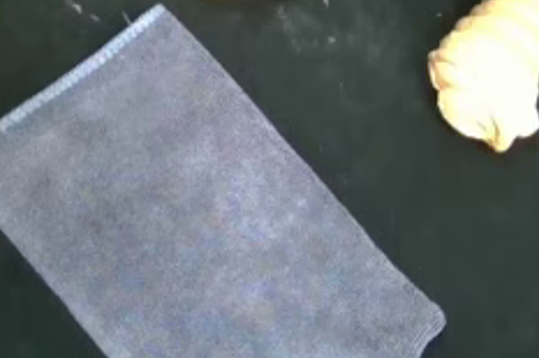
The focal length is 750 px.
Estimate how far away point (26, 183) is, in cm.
28.8
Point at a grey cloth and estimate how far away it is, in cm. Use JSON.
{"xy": [220, 273], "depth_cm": 28.7}
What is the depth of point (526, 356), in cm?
31.4
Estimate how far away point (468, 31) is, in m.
0.359
